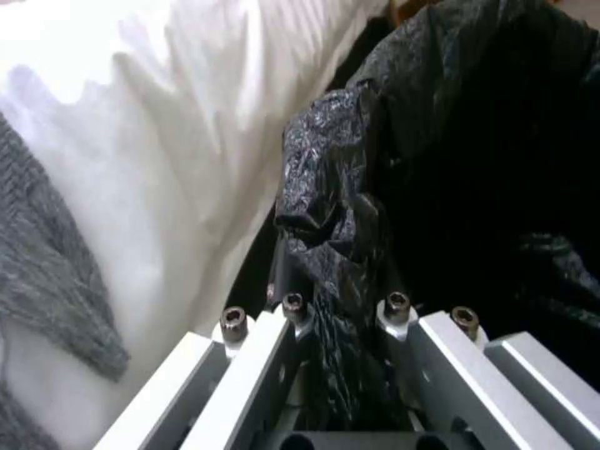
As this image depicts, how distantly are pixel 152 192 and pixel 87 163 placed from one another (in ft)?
0.159

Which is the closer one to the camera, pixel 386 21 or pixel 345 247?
pixel 345 247

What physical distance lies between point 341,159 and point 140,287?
0.616 feet

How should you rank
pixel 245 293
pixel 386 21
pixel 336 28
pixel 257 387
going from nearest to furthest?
1. pixel 257 387
2. pixel 245 293
3. pixel 336 28
4. pixel 386 21

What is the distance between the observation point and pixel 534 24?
0.456 feet

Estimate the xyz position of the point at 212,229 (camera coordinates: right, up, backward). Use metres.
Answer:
(-0.093, -0.001, -0.321)

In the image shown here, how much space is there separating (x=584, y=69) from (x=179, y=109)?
0.304 metres

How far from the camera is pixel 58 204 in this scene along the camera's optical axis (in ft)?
0.679

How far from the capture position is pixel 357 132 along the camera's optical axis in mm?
117

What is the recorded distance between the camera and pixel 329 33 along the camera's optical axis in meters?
0.603

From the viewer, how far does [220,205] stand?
33.1 cm

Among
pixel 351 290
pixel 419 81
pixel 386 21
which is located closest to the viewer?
pixel 351 290

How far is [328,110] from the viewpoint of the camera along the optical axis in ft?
0.397

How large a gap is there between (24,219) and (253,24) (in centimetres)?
32.8

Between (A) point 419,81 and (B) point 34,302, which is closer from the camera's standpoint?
(A) point 419,81

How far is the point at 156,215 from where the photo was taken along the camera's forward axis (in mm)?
258

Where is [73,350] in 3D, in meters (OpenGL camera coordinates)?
(-0.147, -0.059, -0.195)

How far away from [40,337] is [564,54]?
31.3 centimetres

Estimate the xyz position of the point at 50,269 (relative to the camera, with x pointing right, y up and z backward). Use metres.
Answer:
(-0.162, -0.020, -0.196)

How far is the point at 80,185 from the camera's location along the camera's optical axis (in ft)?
0.719

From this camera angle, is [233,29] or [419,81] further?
[233,29]

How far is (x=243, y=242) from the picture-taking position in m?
0.378
